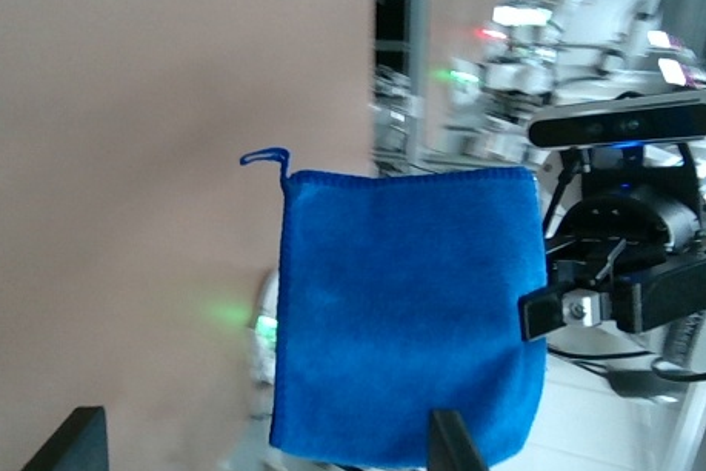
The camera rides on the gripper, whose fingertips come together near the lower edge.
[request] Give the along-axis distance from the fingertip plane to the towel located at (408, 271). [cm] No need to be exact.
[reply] 12
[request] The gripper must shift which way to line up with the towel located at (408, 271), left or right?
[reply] right
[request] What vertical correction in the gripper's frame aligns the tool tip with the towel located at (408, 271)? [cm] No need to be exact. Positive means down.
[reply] -3
